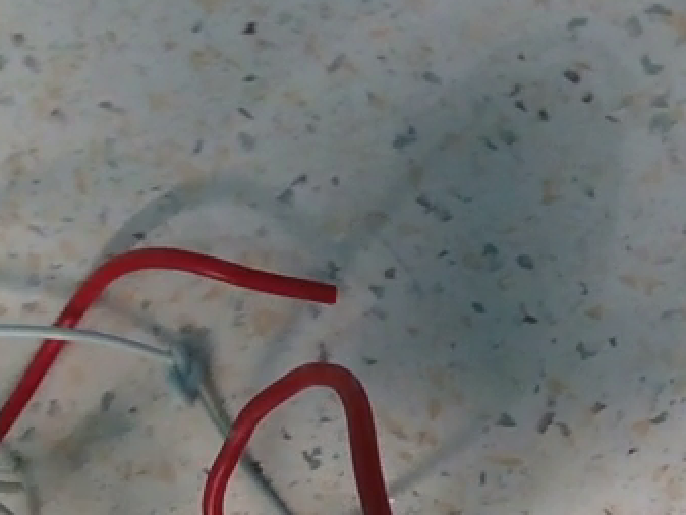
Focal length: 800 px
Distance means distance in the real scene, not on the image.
straight-line distance pixel (336, 359) to pixel (509, 302):
2.7 cm
camera range to pixel (509, 302):
11.5 cm
pixel (283, 226) camera depth:
12.0 cm
lens-to-pixel (477, 434) distance:
11.8 cm
direct distance pixel (186, 176)–pixel (169, 233):
0.9 cm
pixel (169, 233) depth value:
12.4 cm
